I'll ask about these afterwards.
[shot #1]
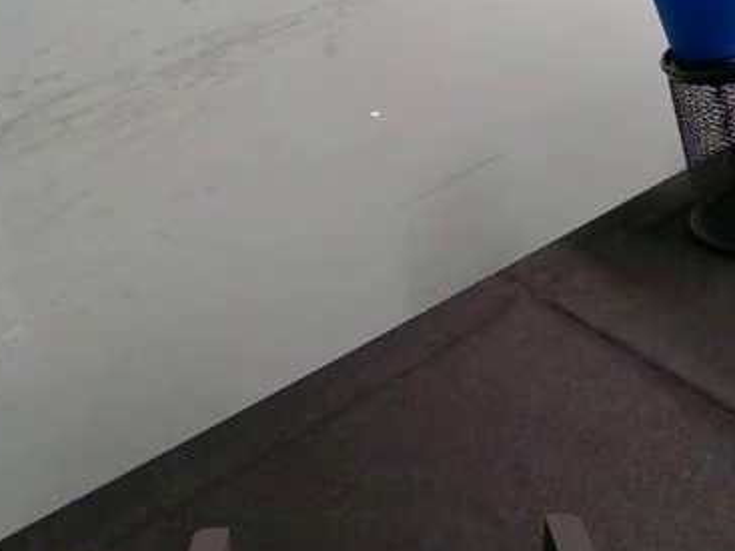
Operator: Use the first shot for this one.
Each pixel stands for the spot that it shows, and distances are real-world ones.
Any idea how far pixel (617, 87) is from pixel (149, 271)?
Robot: 0.47 m
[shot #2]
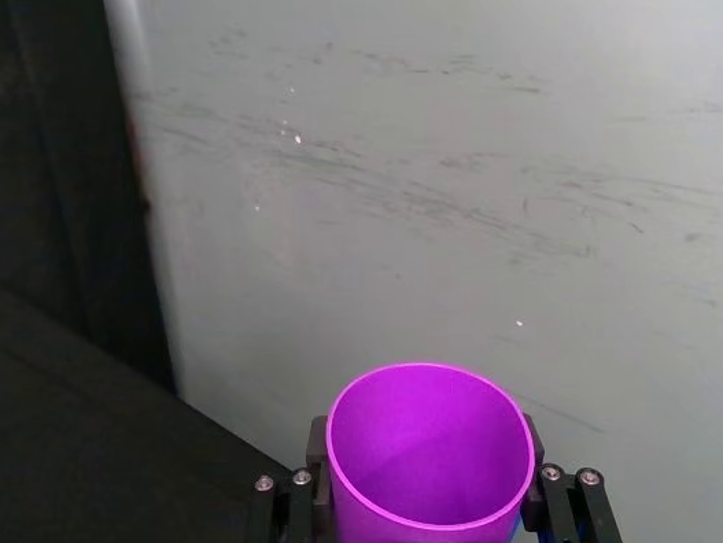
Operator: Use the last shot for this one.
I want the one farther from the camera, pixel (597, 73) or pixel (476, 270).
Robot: Pixel (476, 270)
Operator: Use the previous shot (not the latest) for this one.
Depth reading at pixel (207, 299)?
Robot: 0.70 m
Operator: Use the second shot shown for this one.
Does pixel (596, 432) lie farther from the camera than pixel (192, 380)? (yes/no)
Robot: No
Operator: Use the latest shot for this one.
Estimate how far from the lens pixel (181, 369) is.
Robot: 1.09 m
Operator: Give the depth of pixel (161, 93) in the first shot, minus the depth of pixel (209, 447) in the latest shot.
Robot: 0.17 m
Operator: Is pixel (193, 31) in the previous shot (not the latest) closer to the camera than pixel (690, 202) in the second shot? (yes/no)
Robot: No
